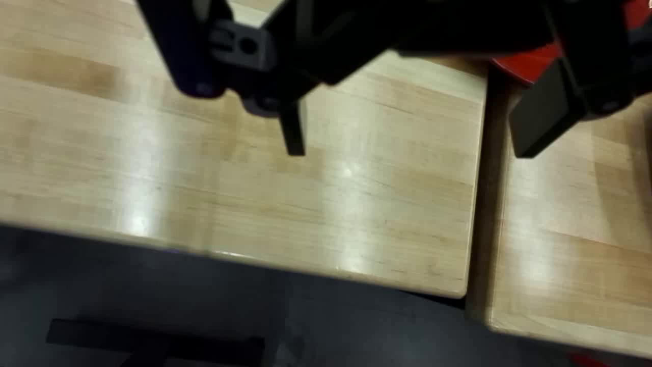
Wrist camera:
nearer of point (628, 118) and point (118, 237) = Point (118, 237)
point (239, 255)-point (485, 90) closer to camera = Point (239, 255)
point (488, 165) or point (169, 194) nearer camera = Point (169, 194)
camera-to-point (245, 121) distance = 251 millimeters
distance between point (628, 118) and point (239, 255) = 352 millimeters
